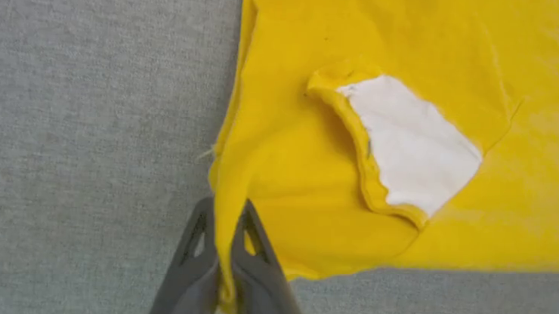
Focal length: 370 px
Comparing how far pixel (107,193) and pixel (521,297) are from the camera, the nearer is pixel (107,193).
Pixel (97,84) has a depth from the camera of 140 millimetres.
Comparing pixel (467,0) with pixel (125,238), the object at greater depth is pixel (467,0).
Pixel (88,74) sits 139 millimetres from the camera.
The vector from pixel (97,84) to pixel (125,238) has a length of 64 millimetres.
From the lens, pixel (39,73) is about 132 millimetres away.
